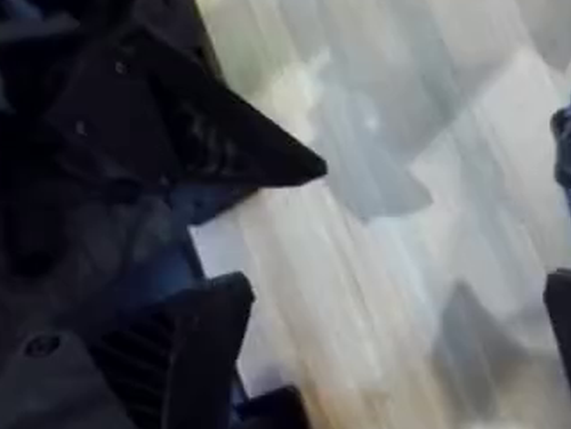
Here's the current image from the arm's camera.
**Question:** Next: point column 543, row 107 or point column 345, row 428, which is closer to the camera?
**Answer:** Point column 543, row 107 is in front.

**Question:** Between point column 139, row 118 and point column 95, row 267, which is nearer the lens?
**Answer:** Point column 139, row 118 is in front.

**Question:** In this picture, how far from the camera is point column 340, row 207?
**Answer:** I'd say 0.410 m.

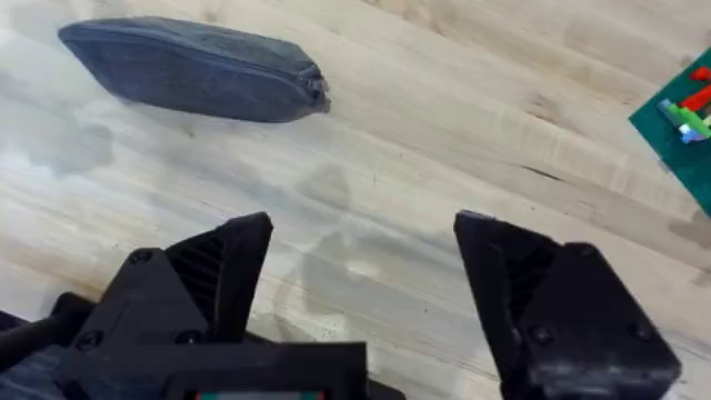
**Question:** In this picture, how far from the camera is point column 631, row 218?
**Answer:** I'd say 0.456 m.

